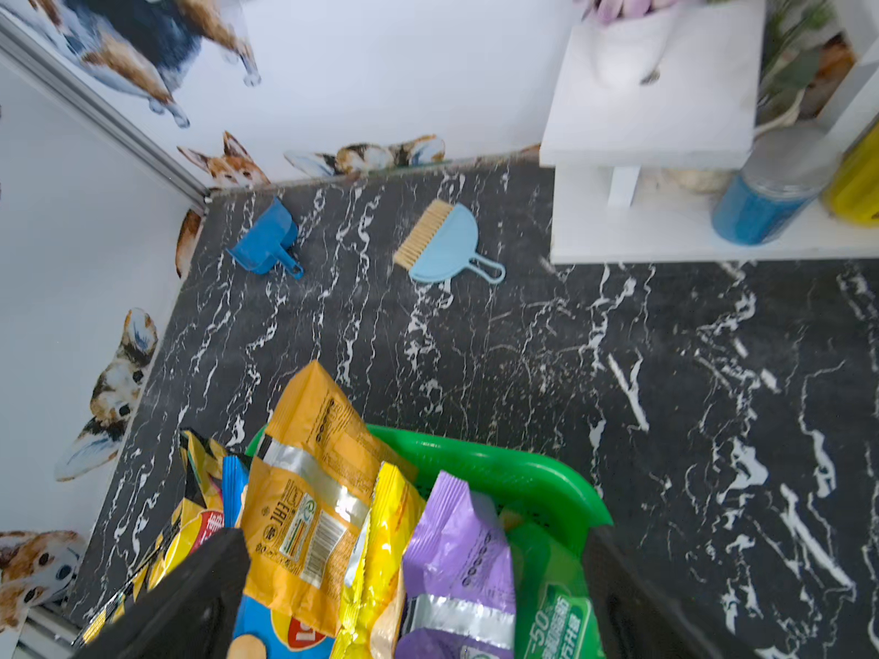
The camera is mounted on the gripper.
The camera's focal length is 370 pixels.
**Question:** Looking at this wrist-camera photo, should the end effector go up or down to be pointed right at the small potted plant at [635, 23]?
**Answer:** Up

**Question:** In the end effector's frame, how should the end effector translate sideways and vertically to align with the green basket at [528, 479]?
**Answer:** Right: 98 mm, then down: 167 mm

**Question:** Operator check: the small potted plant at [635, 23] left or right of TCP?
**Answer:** Right

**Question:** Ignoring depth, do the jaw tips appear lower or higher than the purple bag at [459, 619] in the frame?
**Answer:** Higher

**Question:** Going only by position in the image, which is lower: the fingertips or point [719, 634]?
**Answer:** Point [719, 634]

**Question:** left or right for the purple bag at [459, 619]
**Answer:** Right

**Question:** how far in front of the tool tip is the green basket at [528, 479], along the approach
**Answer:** 178 mm

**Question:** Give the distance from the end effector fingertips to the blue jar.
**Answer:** 426 mm

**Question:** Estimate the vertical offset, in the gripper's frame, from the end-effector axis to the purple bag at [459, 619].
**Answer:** Down: 149 mm

